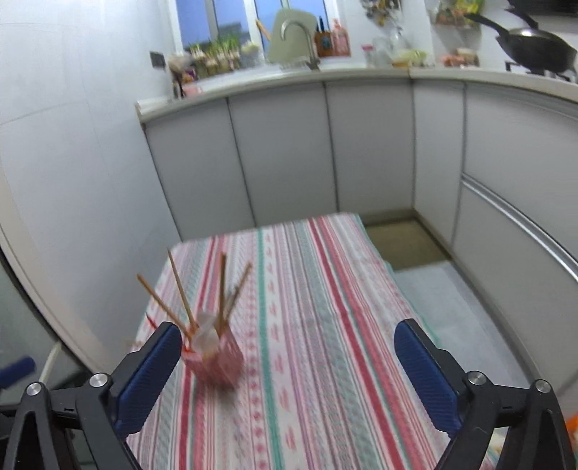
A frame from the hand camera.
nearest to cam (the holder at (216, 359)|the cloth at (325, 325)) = The holder.
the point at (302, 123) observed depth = 96.9 cm.
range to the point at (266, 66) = 124.6 cm.
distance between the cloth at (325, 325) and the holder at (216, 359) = 20.7 cm.
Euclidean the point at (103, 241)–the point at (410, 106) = 128.7 cm.
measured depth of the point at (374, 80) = 87.0 cm.
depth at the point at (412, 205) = 119.8 cm.
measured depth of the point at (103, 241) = 63.5 cm.
